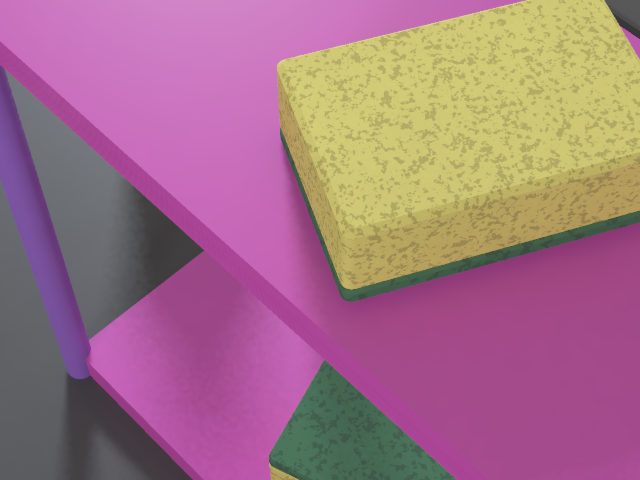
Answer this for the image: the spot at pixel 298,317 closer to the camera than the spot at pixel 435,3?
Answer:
Yes.
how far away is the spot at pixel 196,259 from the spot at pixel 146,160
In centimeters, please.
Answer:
27 centimeters.
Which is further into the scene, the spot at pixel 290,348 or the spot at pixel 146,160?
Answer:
The spot at pixel 290,348.
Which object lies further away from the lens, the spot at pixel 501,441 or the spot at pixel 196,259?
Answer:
The spot at pixel 196,259.
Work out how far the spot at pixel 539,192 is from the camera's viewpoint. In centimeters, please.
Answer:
37 centimeters.
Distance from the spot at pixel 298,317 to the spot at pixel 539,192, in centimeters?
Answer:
8 centimeters.
